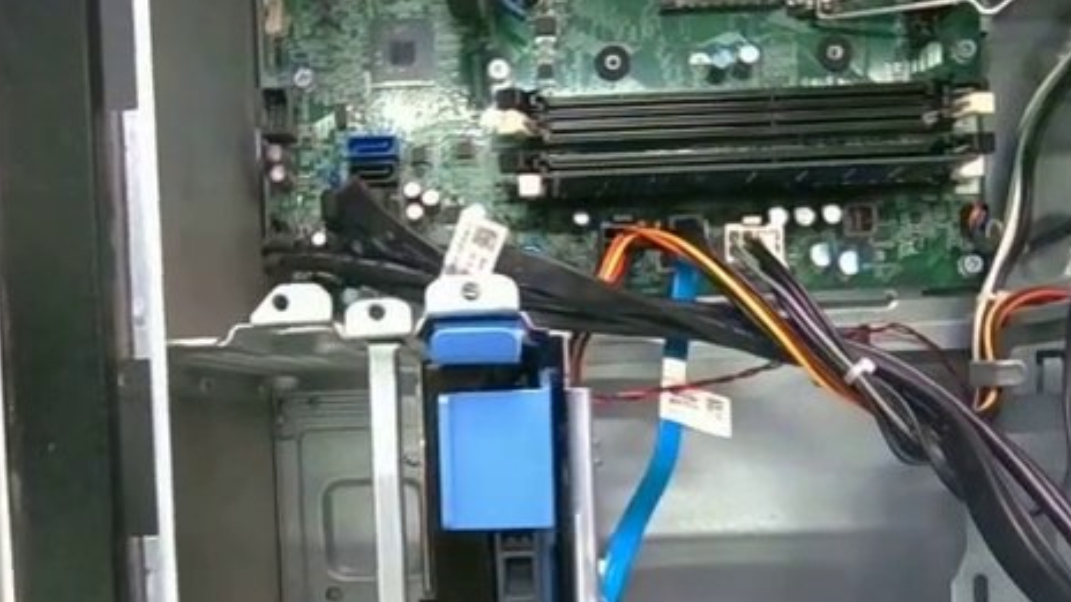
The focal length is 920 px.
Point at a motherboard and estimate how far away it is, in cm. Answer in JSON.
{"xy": [695, 5], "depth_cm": 30.6}
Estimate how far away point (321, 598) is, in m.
0.330
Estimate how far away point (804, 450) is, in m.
0.330
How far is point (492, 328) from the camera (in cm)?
16.8
